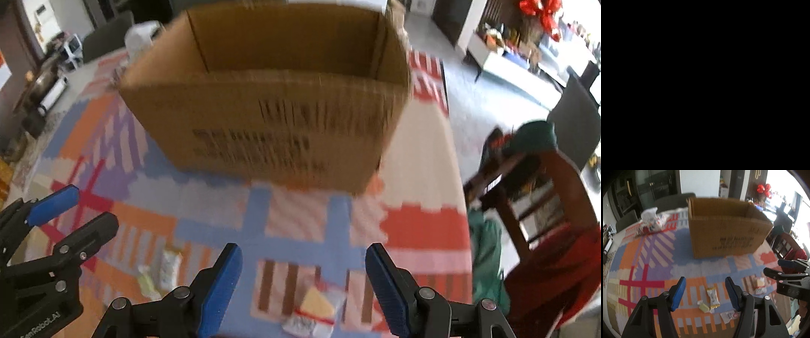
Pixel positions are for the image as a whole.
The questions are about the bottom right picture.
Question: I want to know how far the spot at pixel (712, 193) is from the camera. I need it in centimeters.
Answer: Maybe 99.0 centimeters.

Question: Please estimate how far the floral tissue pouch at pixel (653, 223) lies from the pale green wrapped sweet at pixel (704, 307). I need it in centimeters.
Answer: Straight line: 40.2 centimeters.

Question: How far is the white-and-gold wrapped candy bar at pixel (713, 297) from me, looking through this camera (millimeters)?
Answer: Approximately 186 millimeters.

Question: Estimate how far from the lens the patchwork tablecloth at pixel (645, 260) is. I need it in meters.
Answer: 0.249 meters from the camera.

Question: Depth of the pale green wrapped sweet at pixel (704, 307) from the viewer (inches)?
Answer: Around 6.8 inches.

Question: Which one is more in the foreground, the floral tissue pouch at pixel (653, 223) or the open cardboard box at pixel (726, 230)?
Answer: The open cardboard box is nearer.

